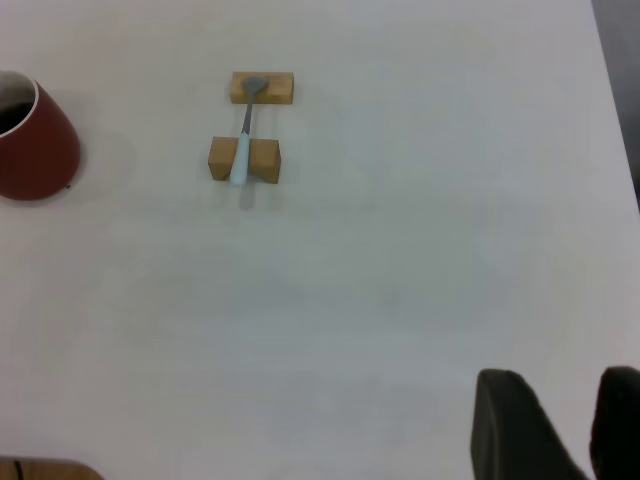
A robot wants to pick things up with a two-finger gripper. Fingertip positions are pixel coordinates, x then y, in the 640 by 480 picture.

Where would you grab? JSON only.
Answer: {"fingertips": [[228, 173], [288, 178]]}

